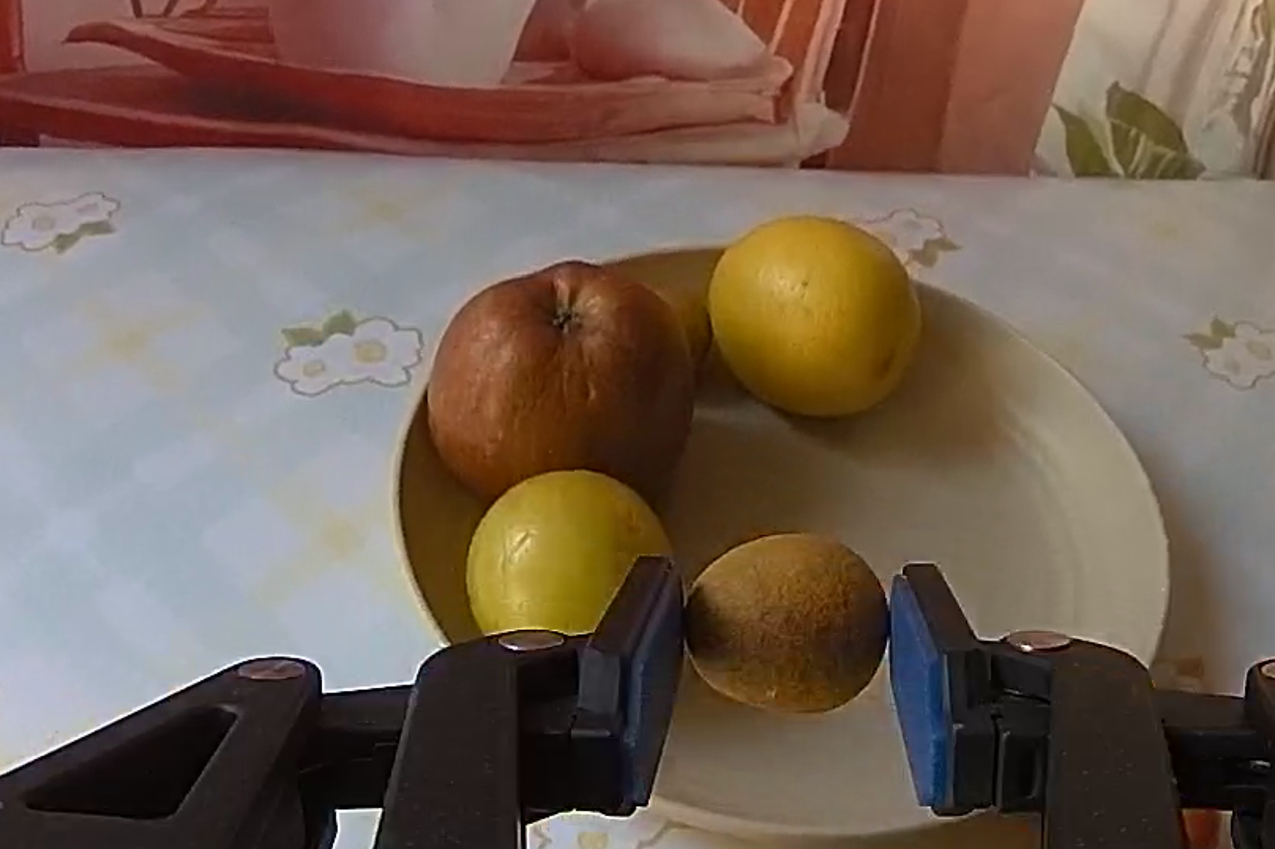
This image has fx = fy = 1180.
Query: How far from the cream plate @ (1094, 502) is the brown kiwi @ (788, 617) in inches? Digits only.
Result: 7
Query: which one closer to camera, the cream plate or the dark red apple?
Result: dark red apple
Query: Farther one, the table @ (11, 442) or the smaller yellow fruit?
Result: table
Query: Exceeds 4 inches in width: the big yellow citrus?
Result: no
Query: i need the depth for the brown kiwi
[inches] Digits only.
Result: 6
